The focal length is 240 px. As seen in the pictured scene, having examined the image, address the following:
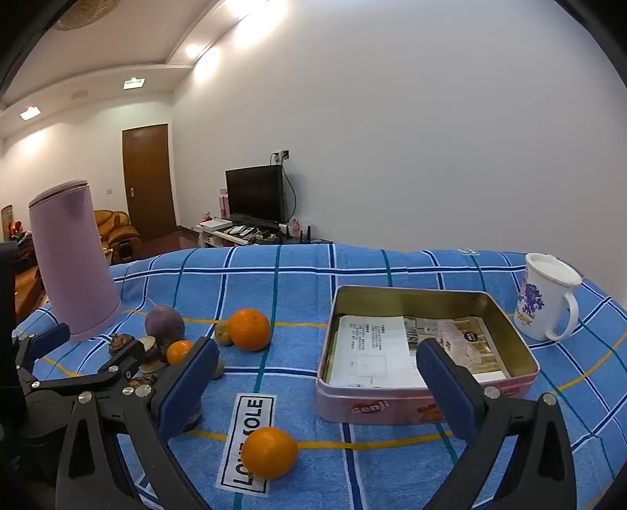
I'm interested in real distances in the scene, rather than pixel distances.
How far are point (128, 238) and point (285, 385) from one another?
3411 mm

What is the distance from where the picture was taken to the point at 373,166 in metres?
1.301

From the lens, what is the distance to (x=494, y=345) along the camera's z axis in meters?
0.222

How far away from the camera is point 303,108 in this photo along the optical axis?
1464 millimetres

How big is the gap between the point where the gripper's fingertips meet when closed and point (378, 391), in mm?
67

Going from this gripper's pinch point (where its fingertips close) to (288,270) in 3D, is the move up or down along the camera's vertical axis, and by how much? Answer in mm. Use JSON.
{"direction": "up", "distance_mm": 36}

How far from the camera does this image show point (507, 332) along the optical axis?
0.651 ft

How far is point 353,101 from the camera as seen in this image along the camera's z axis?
1216 mm

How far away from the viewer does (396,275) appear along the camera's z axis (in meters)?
0.325

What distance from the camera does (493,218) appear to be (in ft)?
3.087

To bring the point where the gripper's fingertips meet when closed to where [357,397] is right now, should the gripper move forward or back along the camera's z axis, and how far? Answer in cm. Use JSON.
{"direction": "forward", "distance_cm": 2.3}

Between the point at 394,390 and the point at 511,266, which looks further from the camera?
the point at 511,266

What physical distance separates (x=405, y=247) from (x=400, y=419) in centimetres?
129.2

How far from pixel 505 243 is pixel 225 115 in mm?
2724

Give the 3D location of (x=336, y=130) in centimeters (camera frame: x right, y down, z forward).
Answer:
(12.6, -90.7, 137.2)

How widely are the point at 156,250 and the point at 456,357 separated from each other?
3.940 meters

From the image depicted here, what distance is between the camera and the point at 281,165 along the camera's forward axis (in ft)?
5.336

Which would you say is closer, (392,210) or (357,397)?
(357,397)

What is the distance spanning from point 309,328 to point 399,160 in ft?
4.005

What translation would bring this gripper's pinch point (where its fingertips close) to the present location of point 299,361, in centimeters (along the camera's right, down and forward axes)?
(-1.8, 5.9, 10.8)

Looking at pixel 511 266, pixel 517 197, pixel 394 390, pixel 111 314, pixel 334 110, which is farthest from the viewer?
pixel 334 110

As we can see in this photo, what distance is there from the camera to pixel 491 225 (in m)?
0.957

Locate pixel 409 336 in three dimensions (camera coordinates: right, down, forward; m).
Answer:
(0.110, 0.078, 0.261)

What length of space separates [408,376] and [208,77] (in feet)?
11.607

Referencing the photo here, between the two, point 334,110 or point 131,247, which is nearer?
point 334,110

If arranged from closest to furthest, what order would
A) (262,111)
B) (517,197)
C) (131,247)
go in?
(517,197)
(262,111)
(131,247)

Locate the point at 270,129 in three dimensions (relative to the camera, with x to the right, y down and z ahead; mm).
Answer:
(-383, -1173, 1732)
